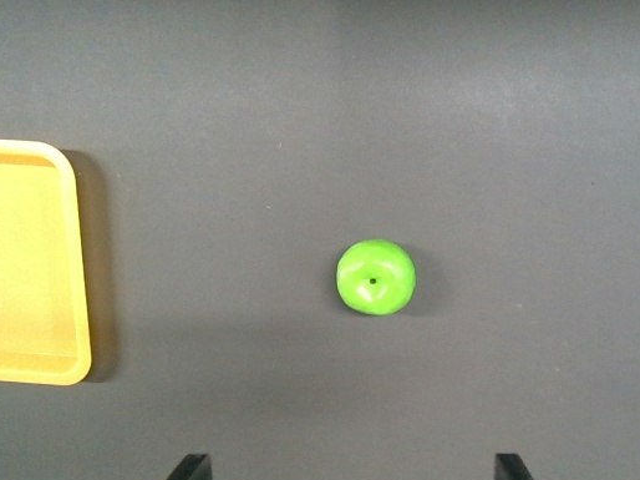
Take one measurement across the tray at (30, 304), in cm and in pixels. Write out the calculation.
True size ≈ 26.4 cm
Edge pixels: (32, 142), (32, 382)
Size in the image = 382 − 142 = 240 px
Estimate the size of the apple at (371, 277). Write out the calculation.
True size ≈ 7.7 cm
Edge pixels: (336, 277), (415, 277)
Size in the image = 415 − 336 = 79 px
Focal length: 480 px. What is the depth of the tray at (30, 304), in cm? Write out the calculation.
Depth = focal length × true size ÷ size in the image = 480 × 26.4 ÷ 240 = 52.8 cm
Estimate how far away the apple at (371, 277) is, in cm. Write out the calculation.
Depth = focal length × true size ÷ size in the image = 480 × 7.7 ÷ 79 = 46.8 cm
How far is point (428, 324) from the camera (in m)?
0.538
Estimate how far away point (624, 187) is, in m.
0.494
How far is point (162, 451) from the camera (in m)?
0.591
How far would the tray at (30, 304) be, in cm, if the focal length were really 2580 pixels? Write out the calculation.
Depth = focal length × true size ÷ size in the image = 2580 × 26.4 ÷ 240 = 283.8 cm
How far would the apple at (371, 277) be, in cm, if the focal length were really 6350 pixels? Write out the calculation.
Depth = focal length × true size ÷ size in the image = 6350 × 7.7 ÷ 79 = 618.9 cm
